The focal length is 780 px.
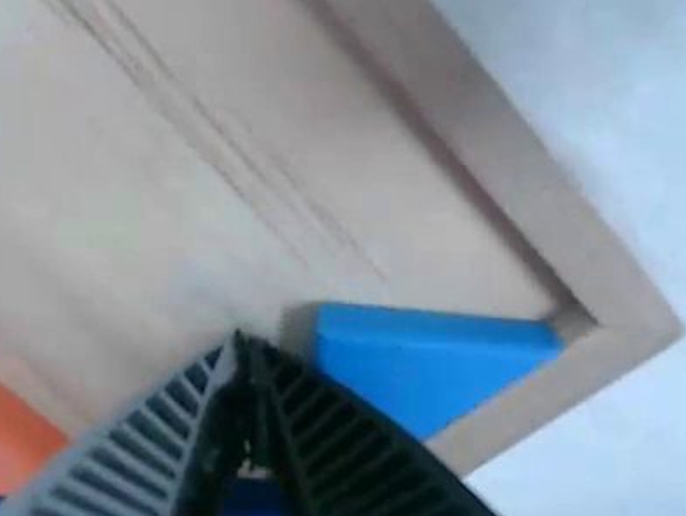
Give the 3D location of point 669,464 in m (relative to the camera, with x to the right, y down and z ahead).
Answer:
(0.055, 0.035, 0.138)

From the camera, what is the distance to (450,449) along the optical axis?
13.5 cm

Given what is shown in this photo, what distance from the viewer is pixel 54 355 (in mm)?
134

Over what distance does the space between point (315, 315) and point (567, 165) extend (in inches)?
1.79

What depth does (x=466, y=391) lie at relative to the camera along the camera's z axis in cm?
12.8

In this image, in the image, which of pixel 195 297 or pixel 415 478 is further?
pixel 195 297

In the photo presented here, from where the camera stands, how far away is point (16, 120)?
0.369 feet

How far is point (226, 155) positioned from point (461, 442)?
0.204 feet

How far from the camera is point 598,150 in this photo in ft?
0.359

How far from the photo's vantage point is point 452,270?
0.124 m

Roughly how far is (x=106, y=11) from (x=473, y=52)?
0.050 metres

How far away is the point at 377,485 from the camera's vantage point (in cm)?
9.6

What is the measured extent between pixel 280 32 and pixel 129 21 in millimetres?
21

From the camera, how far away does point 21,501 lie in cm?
9.0

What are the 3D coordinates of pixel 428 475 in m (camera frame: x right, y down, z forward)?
(0.010, 0.026, 0.097)

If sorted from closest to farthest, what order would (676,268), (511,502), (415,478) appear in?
1. (415,478)
2. (676,268)
3. (511,502)

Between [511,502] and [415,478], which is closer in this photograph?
[415,478]
